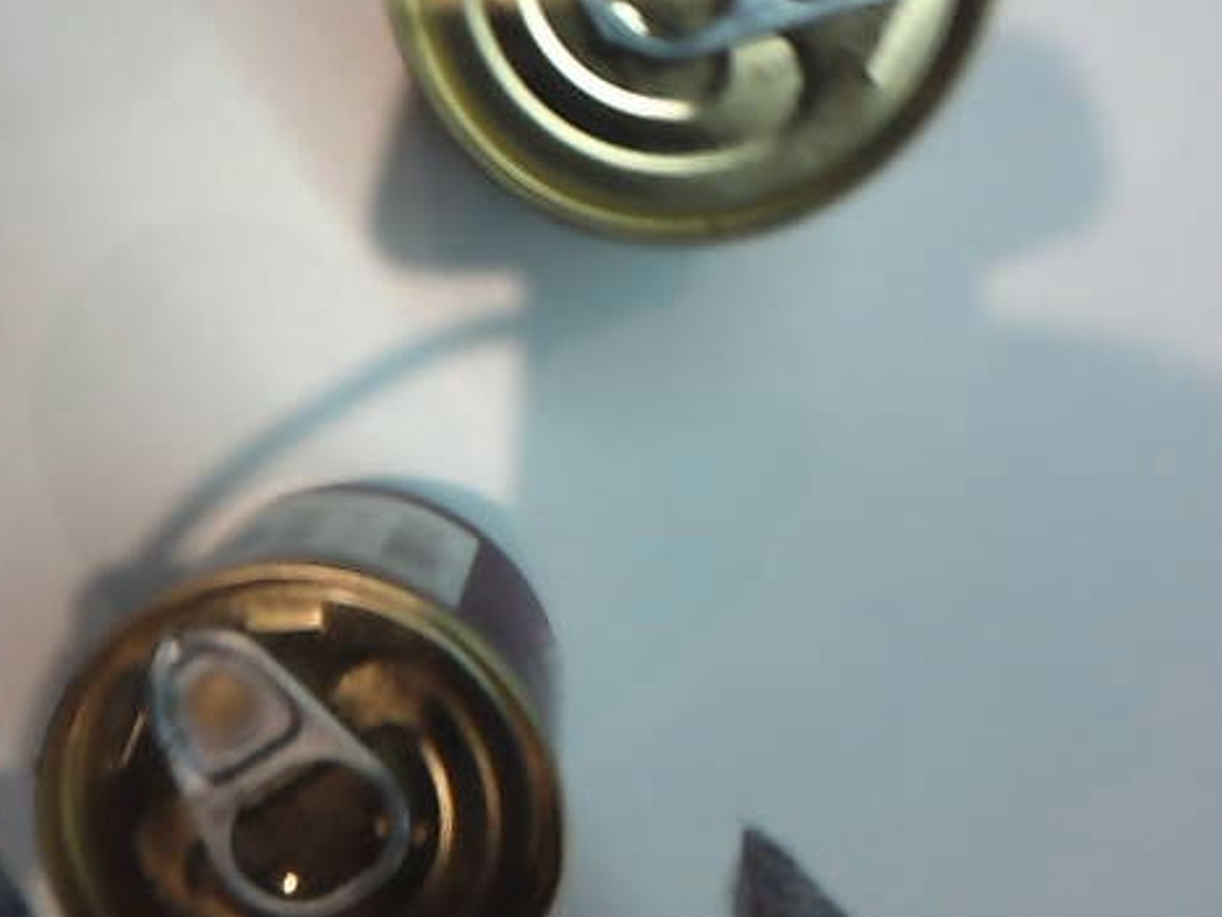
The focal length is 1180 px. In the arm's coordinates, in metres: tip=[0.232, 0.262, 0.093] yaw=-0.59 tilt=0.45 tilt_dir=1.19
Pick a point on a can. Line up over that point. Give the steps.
Can: pixel (304, 803)
Going straight down, the gripper lands at: (364, 760)
Offset right in the picture ≈ -0.006 m
Offset up in the picture ≈ -0.007 m
Picture right, in the arm's axes = (cos(yaw), sin(yaw)) = (cos(-0.59), sin(-0.59)) = (0.831, -0.556)
Picture up, in the arm's axes = (-sin(yaw), cos(yaw)) = (0.556, 0.831)
Move = offset right × picture right + offset up × picture up = -0.006 × (0.831, -0.556) + (-0.007) × (0.556, 0.831) = (-0.009, -0.002) m
Goal = tip + move = (0.232, 0.262) + (-0.009, -0.002) = (0.223, 0.260) m
Distance to move = √((-0.009)² + (-0.002)²) = 0.009 m
Already lined up (within 0.02 m)? 0.009 < 0.02, so yes
